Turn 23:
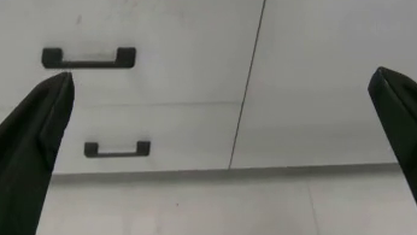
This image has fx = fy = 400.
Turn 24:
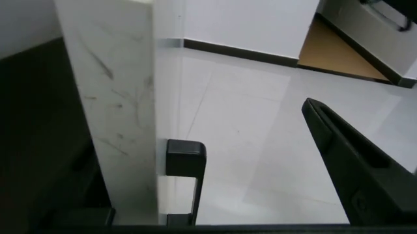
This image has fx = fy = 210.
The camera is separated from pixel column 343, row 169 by 8.9 centimeters.
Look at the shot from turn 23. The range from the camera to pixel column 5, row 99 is 49.7 centimeters.
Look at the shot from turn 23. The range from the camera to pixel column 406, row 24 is 42.3 centimeters.
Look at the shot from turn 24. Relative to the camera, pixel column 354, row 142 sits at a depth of 9.0 centimeters.
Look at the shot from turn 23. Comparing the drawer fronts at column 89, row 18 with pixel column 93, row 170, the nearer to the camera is the drawer fronts at column 89, row 18.
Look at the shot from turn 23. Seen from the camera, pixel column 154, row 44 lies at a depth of 42.4 centimeters.
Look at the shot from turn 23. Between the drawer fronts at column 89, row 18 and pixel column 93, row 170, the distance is 34.2 centimeters.
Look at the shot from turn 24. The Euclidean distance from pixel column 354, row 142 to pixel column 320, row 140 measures 1.6 centimeters.
